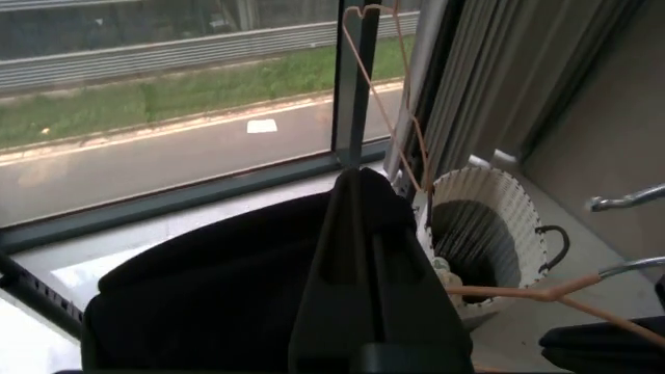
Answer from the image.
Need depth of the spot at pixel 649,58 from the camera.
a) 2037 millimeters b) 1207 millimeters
b) 1207 millimeters
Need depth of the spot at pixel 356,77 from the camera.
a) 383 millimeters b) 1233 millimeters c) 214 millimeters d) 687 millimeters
b) 1233 millimeters
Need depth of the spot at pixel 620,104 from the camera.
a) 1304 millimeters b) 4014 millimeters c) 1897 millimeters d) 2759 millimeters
a) 1304 millimeters
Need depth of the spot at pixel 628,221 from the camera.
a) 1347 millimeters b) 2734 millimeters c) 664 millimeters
a) 1347 millimeters
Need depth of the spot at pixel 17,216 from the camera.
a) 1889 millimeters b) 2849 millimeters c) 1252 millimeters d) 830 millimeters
c) 1252 millimeters
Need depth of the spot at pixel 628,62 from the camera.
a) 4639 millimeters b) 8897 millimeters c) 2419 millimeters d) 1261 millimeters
d) 1261 millimeters
